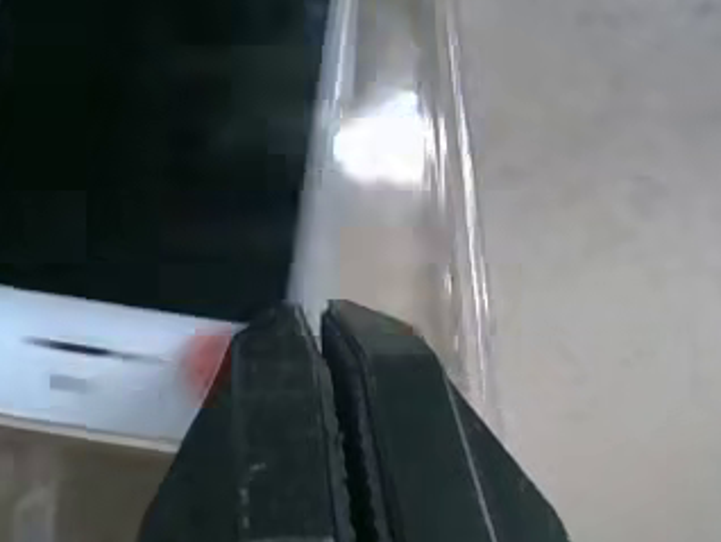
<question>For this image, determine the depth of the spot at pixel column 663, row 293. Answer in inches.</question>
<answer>5.5</answer>
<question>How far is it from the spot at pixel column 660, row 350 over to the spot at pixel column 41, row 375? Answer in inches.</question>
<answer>3.4</answer>
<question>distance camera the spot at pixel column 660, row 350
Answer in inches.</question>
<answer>5.3</answer>
